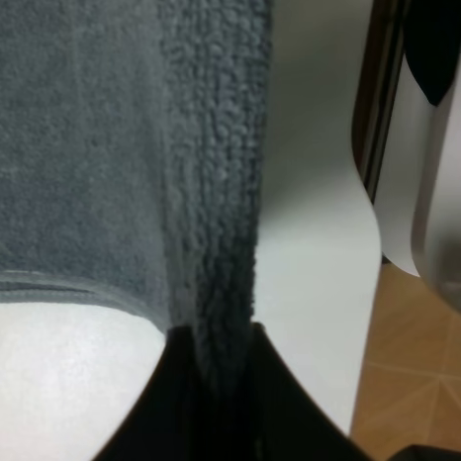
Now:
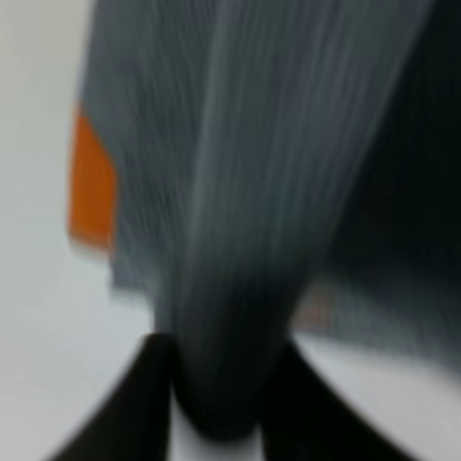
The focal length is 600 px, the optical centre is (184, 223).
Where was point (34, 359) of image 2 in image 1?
out of view
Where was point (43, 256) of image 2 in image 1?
out of view
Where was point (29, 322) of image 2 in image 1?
out of view
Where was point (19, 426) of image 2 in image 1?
out of view
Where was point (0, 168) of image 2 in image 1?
out of view
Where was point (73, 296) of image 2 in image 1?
out of view
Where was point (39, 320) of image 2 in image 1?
out of view
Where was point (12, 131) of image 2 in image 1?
out of view
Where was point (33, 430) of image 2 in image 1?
out of view
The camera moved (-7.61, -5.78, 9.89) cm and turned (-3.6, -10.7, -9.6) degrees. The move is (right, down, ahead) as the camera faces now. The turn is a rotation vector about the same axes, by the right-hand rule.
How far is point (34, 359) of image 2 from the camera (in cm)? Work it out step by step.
In image 1: out of view, so can't triangulate
Depth by eye ≈ 22.3 cm
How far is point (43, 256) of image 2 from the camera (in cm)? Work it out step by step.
In image 1: out of view, so can't triangulate
Depth by eye ≈ 21.2 cm
